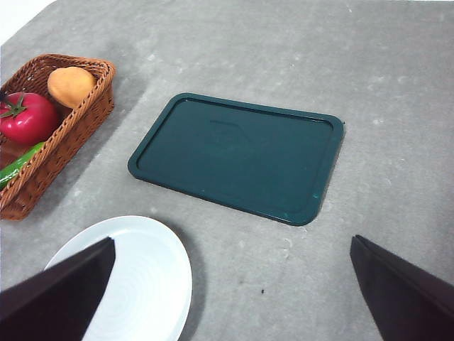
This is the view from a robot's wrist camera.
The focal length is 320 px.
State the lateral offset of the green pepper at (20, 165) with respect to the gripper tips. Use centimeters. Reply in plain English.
The side offset from the fingertips to the green pepper at (20, 165) works out to 29.0 cm to the left.

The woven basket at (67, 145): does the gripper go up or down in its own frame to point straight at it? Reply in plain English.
For pointing at the woven basket at (67, 145), the required vertical shift in the tool frame is down.

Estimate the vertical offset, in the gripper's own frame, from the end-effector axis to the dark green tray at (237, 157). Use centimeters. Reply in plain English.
In the gripper's frame, the vertical correction needed to align with the dark green tray at (237, 157) is 6.5 cm down.

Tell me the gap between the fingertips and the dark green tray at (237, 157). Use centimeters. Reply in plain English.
The dark green tray at (237, 157) is located 30.1 cm from the end effector's fingertips.

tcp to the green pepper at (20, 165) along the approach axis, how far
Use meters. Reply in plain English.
Counting only the direction the gripper points, the green pepper at (20, 165) is ahead of the jaw tips by 0.309 m.

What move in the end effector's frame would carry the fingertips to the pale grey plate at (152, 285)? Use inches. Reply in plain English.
Using the gripper's own axes, the move from the fingertips to the pale grey plate at (152, 285) is 3.4 in to the left, 6.6 in down and 6.7 in forward.

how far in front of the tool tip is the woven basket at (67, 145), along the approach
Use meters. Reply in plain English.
Moving straight along its axis, the tool tip reaches the level of the woven basket at (67, 145) after 0.338 m.

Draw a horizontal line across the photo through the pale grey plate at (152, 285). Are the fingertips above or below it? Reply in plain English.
In the photo, the fingertips are above the pale grey plate at (152, 285).

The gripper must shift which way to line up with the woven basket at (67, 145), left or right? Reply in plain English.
With respect to the fingers, the woven basket at (67, 145) is located on the left.

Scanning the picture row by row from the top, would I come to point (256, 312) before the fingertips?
No.

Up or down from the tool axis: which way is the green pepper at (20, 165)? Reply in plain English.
To aim directly at the green pepper at (20, 165), the end effector must shift, in its own frame, down.

